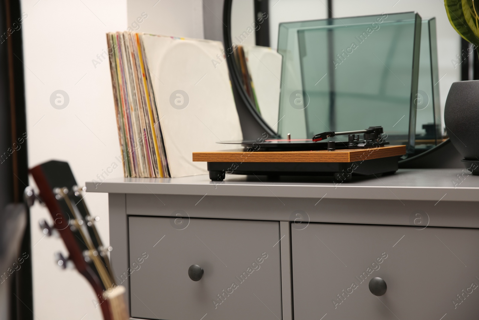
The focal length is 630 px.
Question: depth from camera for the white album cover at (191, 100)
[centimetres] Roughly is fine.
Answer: Somewhere near 152 centimetres.

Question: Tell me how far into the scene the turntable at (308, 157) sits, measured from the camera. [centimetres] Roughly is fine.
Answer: About 119 centimetres.

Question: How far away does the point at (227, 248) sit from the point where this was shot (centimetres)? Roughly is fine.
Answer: Roughly 124 centimetres.

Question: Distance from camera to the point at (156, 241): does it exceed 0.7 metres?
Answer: Yes

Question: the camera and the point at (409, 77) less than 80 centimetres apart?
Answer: No

